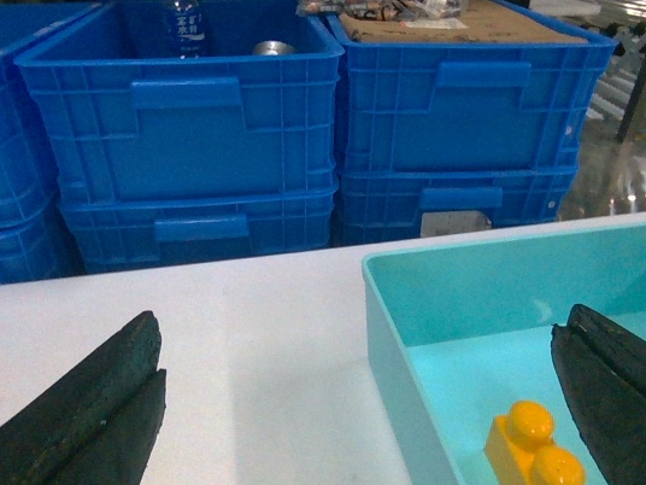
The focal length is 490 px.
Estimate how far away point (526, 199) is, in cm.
64.4
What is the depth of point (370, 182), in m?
0.61
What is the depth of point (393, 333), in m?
0.30
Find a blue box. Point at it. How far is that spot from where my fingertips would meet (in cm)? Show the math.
Where the fingertips would meet: at (364, 319), depth ≈ 10.0 cm
Blue box: at (145, 123), depth ≈ 49.4 cm
Ahead = object depth − fingertip depth = 49.4 − 10.0 = 39.4 cm
Right of the fingertips ≈ -18.8 cm
Down from the fingertips ≈ -11.0 cm
Straight-line distance = √(ahead² + right² + down²) = √(39.4² + (-18.8)² + (-11.0)²) = 45.0 cm
